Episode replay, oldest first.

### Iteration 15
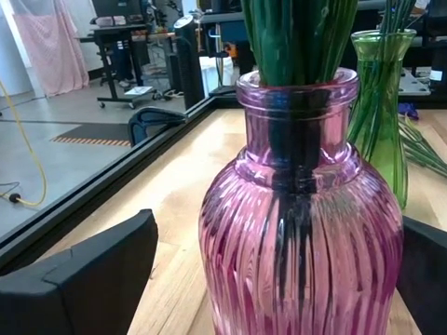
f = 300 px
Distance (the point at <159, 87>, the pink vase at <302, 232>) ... 4374mm.
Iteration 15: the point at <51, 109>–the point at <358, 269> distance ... 4818mm.

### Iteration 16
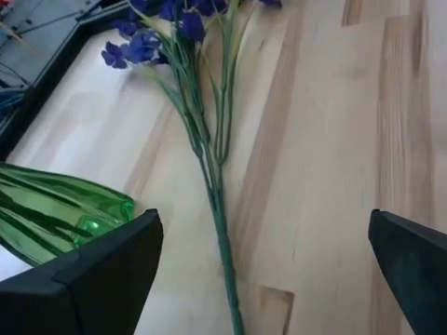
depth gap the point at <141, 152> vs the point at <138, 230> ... 158mm.
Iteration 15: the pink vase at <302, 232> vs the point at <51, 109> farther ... The point at <51, 109>.

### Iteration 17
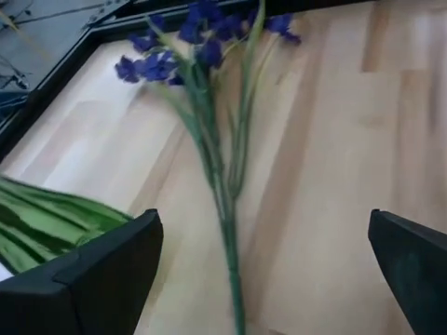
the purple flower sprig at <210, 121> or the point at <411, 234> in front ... The point at <411, 234>.
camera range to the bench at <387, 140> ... 177mm.
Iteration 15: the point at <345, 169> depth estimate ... 81mm.
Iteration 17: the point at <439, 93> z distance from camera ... 180mm.

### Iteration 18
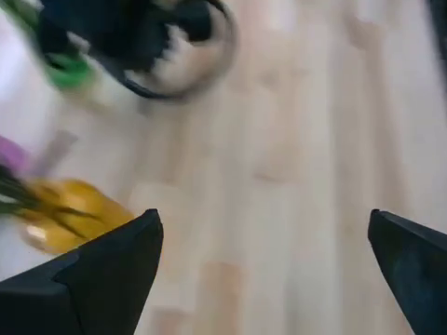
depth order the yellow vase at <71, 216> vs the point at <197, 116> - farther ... The point at <197, 116>.
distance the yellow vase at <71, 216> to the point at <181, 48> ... 289mm.
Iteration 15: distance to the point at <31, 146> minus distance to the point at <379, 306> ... 2892mm.
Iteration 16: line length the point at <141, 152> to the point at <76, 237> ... 88mm.
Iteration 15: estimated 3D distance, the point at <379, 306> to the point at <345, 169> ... 41mm.
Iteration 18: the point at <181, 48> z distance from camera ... 431mm.
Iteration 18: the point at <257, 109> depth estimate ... 374mm.
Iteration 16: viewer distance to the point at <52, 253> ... 172mm.
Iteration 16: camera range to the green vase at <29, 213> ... 166mm.
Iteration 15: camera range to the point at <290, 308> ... 76mm.
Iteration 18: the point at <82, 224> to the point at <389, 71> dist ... 388mm.
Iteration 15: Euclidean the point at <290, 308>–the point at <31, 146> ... 3446mm.
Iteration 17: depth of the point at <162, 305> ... 173mm.
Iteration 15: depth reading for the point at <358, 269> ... 75mm.
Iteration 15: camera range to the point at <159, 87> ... 4208mm.
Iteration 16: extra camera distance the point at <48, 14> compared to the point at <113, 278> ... 3798mm.
